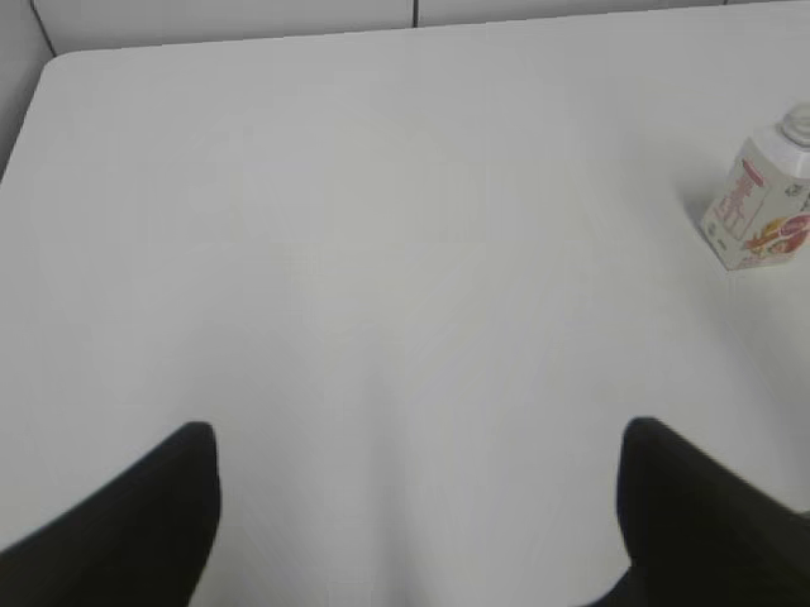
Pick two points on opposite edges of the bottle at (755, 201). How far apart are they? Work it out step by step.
Actual size: about 10.1 cm
Opposite edges: (755, 133), (755, 266)
Apparent size = 266 - 133 = 133 px
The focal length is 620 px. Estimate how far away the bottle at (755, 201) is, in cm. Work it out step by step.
Depth = focal length * actual size / apparent size = 620 * 10.1 / 133 = 47.1 cm
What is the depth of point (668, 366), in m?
0.42
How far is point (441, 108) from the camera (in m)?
0.61
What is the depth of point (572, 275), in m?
0.48
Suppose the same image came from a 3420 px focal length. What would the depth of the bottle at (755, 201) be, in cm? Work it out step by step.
Depth = focal length * actual size / apparent size = 3420 * 10.1 / 133 = 259.7 cm
